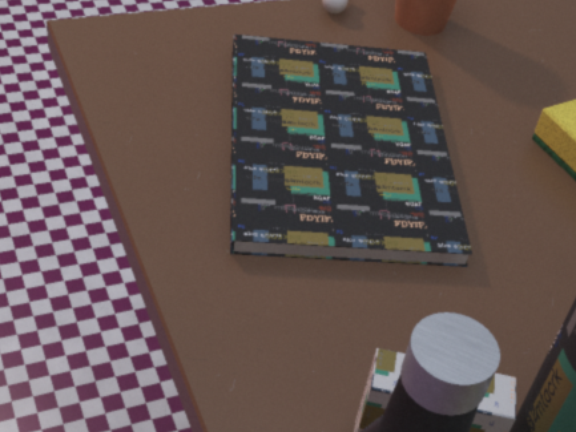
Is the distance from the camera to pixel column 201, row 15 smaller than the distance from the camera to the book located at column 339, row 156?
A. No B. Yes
A. No
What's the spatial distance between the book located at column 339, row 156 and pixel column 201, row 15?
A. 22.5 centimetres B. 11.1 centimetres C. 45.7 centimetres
A. 22.5 centimetres
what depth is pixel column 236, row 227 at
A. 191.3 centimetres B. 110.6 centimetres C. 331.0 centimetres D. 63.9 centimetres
D. 63.9 centimetres
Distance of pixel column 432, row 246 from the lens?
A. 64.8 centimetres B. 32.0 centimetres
A. 64.8 centimetres
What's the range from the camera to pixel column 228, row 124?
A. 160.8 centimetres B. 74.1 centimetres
B. 74.1 centimetres
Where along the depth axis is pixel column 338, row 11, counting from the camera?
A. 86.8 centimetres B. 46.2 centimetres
A. 86.8 centimetres
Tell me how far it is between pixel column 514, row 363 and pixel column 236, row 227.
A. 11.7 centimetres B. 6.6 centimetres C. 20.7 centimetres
C. 20.7 centimetres
